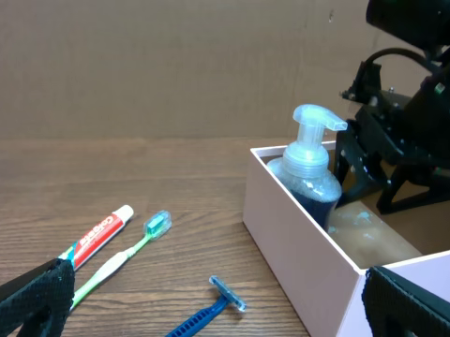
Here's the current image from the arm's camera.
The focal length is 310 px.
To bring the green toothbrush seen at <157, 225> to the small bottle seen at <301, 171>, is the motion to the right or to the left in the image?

Right

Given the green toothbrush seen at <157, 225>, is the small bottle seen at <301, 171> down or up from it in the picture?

Up

